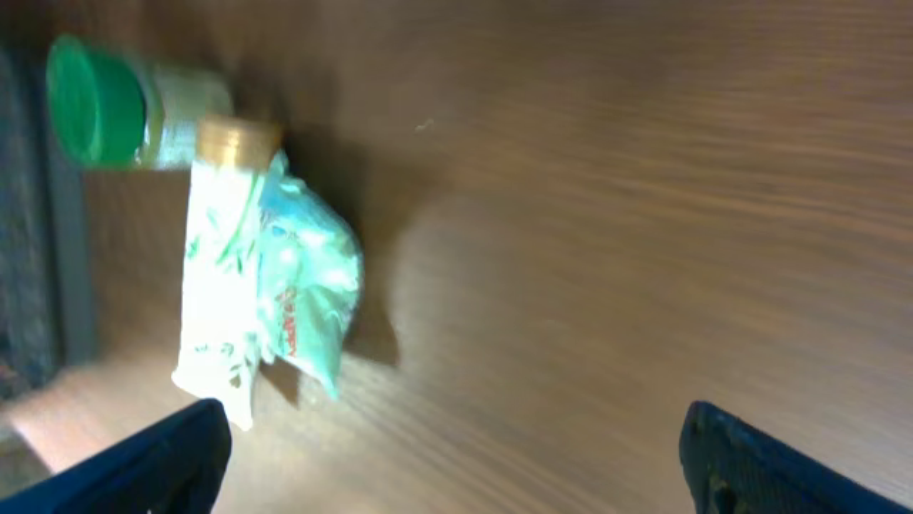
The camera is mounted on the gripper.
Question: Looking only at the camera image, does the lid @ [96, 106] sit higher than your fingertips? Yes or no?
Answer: Yes.

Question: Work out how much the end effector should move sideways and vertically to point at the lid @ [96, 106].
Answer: 0.196 m left and 0.041 m up.

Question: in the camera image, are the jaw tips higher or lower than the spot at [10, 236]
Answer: Lower.

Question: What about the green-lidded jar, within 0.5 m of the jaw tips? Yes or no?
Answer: Yes.

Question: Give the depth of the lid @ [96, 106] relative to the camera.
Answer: 0.250 m.

